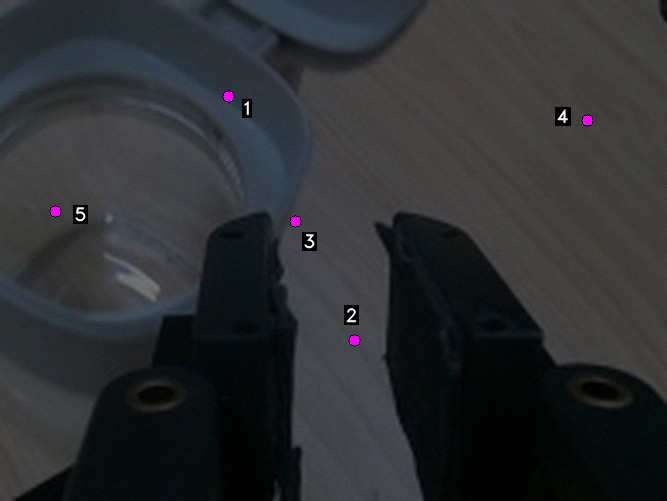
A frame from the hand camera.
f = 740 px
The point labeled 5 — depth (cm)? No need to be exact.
24 cm
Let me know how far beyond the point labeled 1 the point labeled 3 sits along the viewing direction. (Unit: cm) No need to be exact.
9 cm
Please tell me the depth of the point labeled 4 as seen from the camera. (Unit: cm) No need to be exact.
33 cm
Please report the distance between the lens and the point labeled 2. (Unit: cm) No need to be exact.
25 cm
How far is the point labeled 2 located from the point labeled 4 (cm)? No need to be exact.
16 cm
